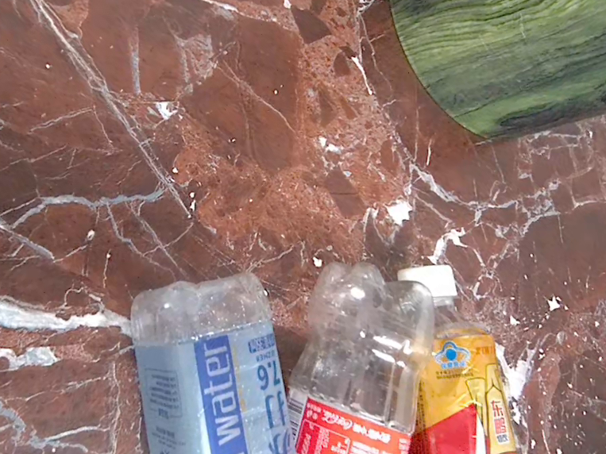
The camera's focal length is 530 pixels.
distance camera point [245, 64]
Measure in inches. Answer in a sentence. The depth is 12.7 inches.
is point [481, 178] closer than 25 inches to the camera yes
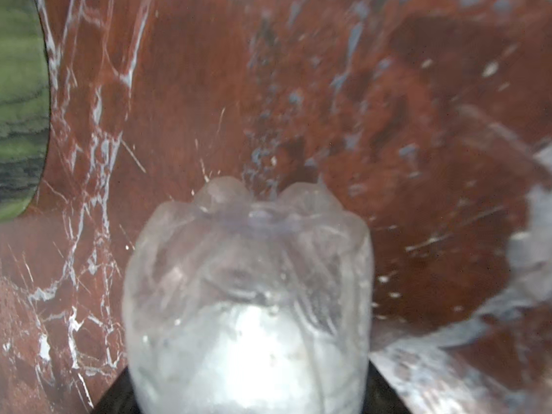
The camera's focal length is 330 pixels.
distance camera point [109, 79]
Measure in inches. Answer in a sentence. The depth is 6.1 inches.
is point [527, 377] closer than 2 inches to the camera no
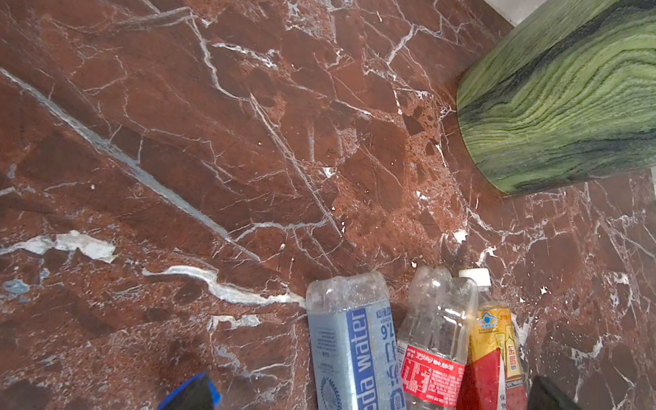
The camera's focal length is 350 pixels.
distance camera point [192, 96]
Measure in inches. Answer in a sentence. The depth is 11.6 inches.
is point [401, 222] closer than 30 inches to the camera yes
